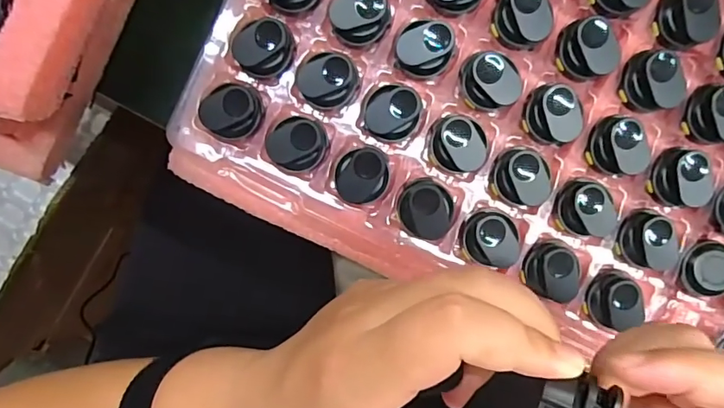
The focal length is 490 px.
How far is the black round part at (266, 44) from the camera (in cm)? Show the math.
Opposite edges: (230, 47), (293, 47)
Physical size ≈ 3.2 cm
Apparent size = 293 − 230 = 63 px
Distance = focal length × physical size ÷ apparent size = 490 × 3.2 ÷ 63 = 24.9 cm
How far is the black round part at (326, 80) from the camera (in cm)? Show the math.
Opposite edges: (295, 80), (358, 80)
Physical size ≈ 3.2 cm
Apparent size = 358 − 295 = 63 px
Distance = focal length × physical size ÷ apparent size = 490 × 3.2 ÷ 63 = 24.9 cm
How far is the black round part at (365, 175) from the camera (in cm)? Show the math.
Opposite edges: (361, 148), (361, 204)
Physical size ≈ 2.9 cm
Apparent size = 204 − 148 = 56 px
Distance = focal length × physical size ÷ apparent size = 490 × 2.9 ÷ 56 = 25.4 cm
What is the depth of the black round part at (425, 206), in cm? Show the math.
Opposite edges: (428, 179), (428, 240)
Physical size ≈ 3.2 cm
Apparent size = 240 − 179 = 61 px
Distance = focal length × physical size ÷ apparent size = 490 × 3.2 ÷ 61 = 25.7 cm
